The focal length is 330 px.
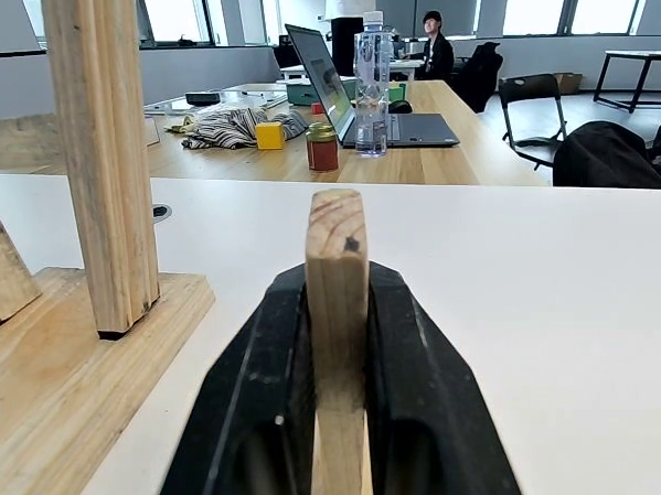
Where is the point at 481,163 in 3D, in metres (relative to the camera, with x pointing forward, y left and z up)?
(0.575, -0.256, 0.142)

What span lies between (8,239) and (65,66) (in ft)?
0.464

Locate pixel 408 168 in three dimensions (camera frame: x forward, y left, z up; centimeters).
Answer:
(57.5, -13.3, 13.5)

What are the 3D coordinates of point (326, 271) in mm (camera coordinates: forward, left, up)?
(66, 1, -5)

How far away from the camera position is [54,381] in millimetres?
164

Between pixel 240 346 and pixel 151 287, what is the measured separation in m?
0.172

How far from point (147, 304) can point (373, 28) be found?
55.7 cm

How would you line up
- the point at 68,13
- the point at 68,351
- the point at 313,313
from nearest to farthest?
1. the point at 313,313
2. the point at 68,13
3. the point at 68,351

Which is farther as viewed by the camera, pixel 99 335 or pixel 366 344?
pixel 99 335

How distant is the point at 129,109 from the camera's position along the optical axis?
16.4cm

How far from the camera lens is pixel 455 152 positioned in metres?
0.639

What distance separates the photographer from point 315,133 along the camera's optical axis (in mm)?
559

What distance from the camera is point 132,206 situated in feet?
0.582

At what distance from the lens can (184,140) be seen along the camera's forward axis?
77.8 centimetres

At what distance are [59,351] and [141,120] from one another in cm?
13.2

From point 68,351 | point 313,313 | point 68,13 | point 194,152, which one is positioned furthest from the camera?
point 194,152

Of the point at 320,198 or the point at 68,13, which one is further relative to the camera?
the point at 68,13

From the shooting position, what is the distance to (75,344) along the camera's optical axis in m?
0.184

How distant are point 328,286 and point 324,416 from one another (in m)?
0.038

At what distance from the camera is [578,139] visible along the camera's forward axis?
0.800 m

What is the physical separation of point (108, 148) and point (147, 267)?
0.070 meters

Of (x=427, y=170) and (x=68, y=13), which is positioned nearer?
(x=68, y=13)

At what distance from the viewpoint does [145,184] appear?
7.24 inches
